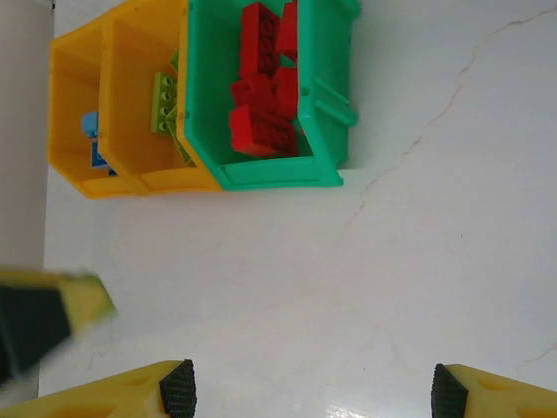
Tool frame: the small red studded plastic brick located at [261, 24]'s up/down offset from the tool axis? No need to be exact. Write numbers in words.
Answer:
Nine centimetres up.
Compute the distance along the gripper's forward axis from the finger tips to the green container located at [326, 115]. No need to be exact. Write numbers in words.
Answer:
Twenty-two centimetres.
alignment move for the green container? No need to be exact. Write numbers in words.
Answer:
One centimetre right and three centimetres up.
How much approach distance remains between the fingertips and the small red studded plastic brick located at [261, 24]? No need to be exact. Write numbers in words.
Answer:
Thirty-two centimetres.
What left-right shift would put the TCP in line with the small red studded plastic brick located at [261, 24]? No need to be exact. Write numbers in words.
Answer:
Five centimetres left.
